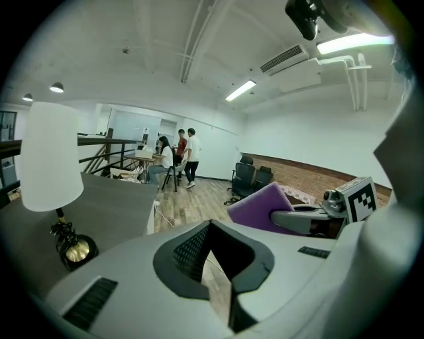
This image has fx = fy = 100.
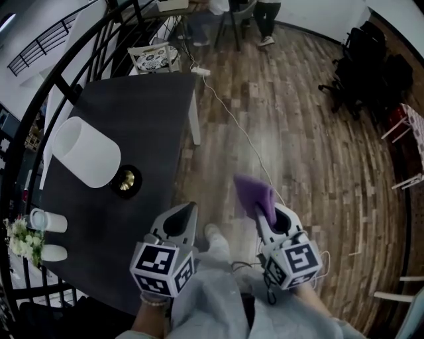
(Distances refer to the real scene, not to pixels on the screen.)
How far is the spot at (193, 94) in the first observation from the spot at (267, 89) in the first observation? 243 centimetres
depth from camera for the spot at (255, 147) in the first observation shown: 341 centimetres
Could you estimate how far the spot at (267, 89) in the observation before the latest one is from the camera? 210 centimetres
